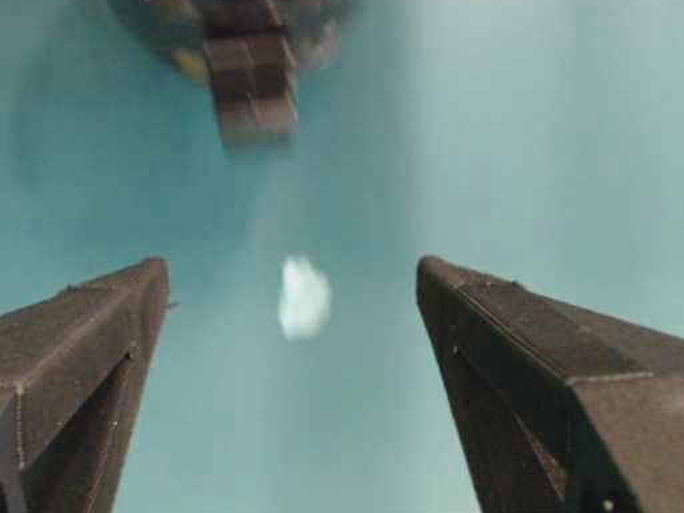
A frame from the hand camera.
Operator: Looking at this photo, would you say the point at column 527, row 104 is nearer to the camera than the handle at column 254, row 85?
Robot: no
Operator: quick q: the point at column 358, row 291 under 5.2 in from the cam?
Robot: no
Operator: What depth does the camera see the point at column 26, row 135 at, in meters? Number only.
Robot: 0.231
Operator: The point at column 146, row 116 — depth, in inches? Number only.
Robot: 9.2
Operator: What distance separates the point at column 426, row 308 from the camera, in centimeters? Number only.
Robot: 16.4
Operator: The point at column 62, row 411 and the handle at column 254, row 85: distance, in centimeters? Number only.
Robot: 9.2
